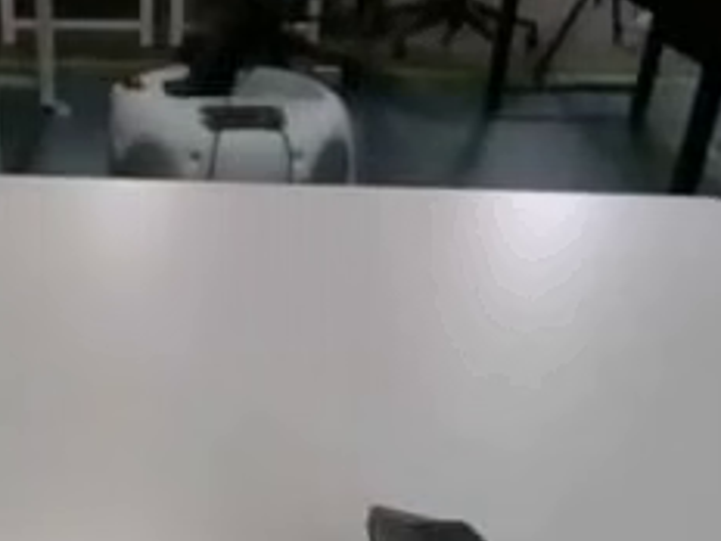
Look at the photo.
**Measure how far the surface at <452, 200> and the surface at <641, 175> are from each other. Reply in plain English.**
The distance from the surface at <452, 200> to the surface at <641, 175> is 2514 mm.

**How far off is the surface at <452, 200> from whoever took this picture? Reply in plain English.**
The distance from the camera to the surface at <452, 200> is 625 mm.

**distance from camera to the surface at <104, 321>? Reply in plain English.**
The surface at <104, 321> sits 459 mm from the camera.

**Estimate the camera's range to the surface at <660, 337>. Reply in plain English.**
Judging by eye, the surface at <660, 337> is 502 mm from the camera.

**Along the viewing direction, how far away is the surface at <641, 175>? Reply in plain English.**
The distance from the camera to the surface at <641, 175> is 3029 mm.

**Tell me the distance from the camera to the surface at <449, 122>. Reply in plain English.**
The surface at <449, 122> lies at roughly 3269 mm from the camera.

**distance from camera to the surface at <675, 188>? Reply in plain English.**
From where the picture was taken, the surface at <675, 188> is about 2308 mm away.

